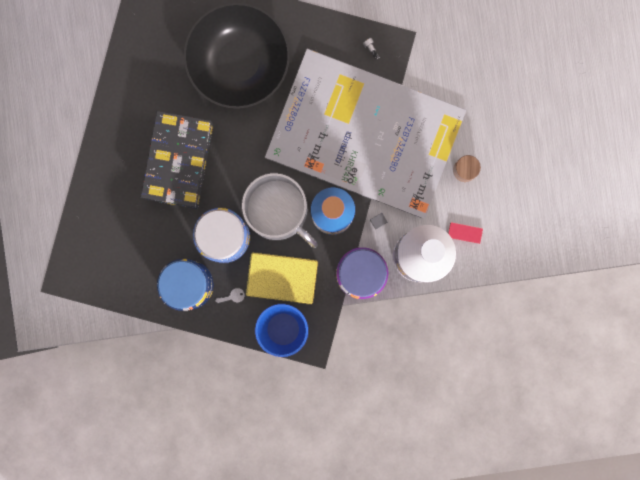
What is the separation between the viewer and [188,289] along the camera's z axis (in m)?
2.182

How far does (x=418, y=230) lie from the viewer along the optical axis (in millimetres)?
2102

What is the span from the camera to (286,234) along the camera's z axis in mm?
2193

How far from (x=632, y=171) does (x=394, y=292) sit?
1.274 feet

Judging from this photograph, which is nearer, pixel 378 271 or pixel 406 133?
pixel 378 271

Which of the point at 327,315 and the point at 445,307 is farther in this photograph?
the point at 445,307

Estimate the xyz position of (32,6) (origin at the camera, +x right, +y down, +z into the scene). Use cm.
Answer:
(-42.0, -34.1, 231.3)

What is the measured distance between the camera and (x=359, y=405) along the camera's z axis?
2.936 meters

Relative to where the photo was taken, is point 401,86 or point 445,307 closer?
point 401,86

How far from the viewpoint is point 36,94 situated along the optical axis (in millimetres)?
2309

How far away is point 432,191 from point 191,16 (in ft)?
1.424

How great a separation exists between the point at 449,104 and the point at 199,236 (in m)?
0.415

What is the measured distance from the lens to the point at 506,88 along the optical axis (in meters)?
2.307

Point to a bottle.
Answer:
(424,254)

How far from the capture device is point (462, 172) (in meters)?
2.249

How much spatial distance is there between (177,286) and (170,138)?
21.7cm

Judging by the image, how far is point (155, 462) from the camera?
2.933 m

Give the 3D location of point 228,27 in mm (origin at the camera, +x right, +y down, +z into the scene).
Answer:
(-133, -308, 2296)
